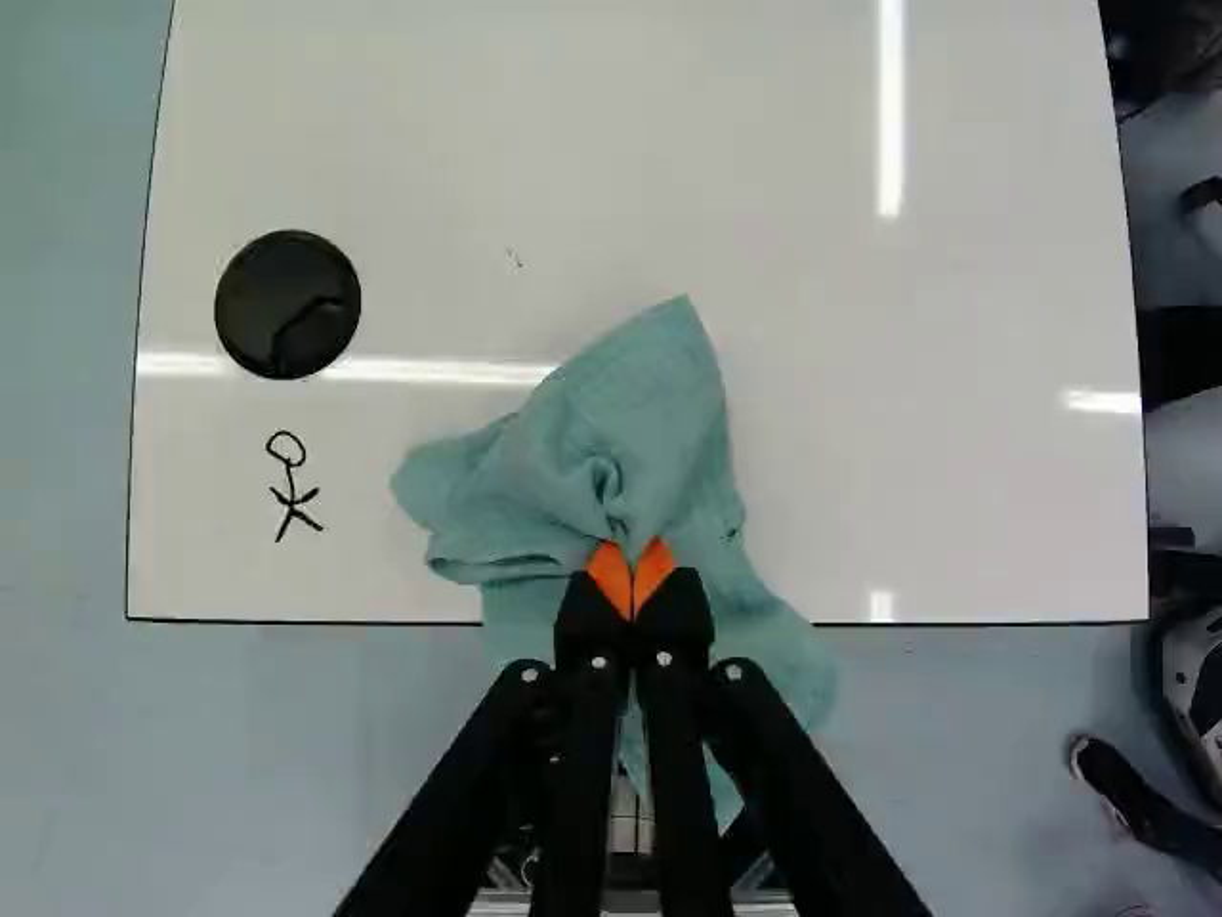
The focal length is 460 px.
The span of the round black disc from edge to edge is 3.5 inches.
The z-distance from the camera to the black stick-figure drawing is 10.6 inches.
